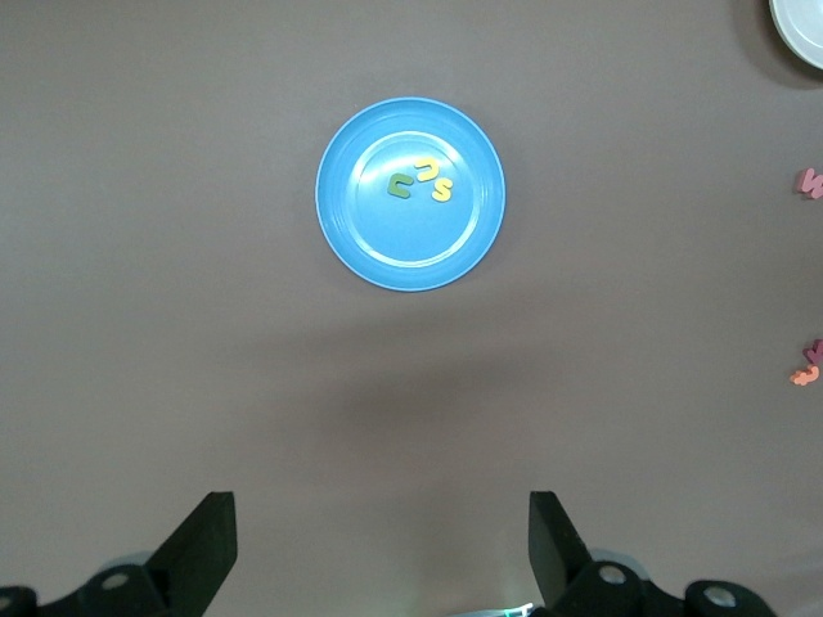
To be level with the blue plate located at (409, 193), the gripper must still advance 38.3 cm.
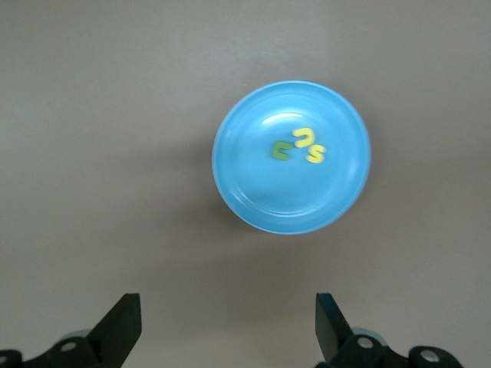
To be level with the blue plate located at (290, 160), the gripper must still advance 23.5 cm.
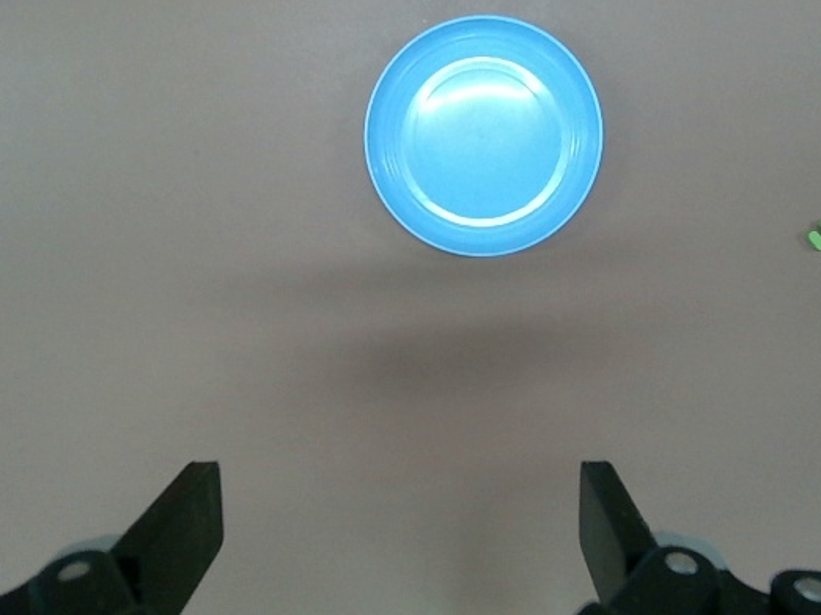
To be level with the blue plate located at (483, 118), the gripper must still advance 36.8 cm.
